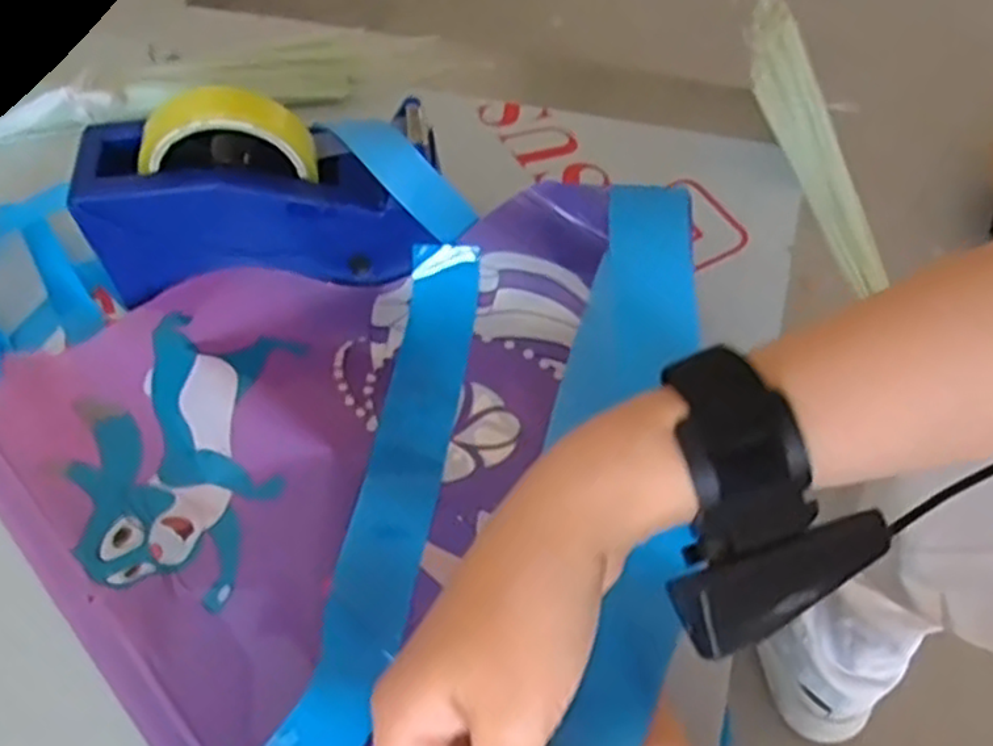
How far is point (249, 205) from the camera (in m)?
0.46
